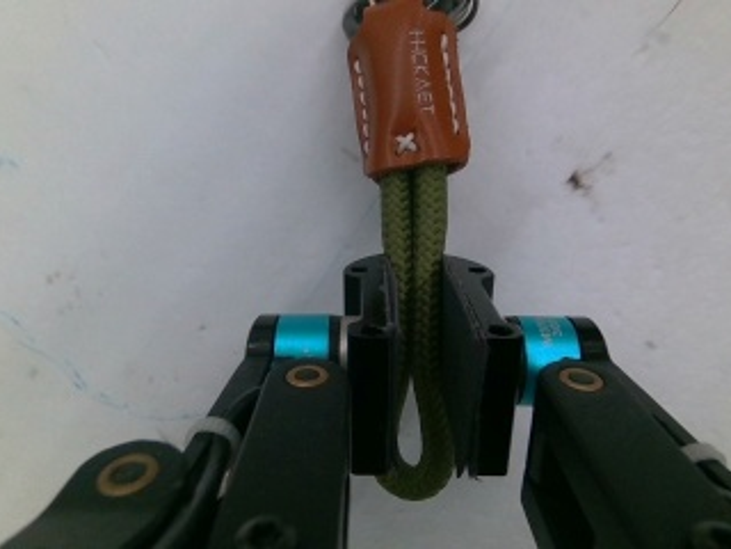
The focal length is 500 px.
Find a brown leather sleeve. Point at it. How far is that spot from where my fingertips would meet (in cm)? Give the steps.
Where the fingertips would meet: at (408, 307), depth ≈ 11.4 cm
Brown leather sleeve: at (403, 58), depth ≈ 8.9 cm
Ahead = object depth - fingertip depth = 8.9 - 11.4 = -2.5 cm
Right of the fingertips ≈ -0.3 cm
Down from the fingertips ≈ -4.6 cm
Total distance = √(ahead² + right² + down²) = √((-2.5)² + (-0.3)² + (-4.6)²) = 5.2 cm
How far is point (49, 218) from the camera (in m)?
0.13
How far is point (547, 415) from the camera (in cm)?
6.6
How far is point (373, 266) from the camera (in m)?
0.09
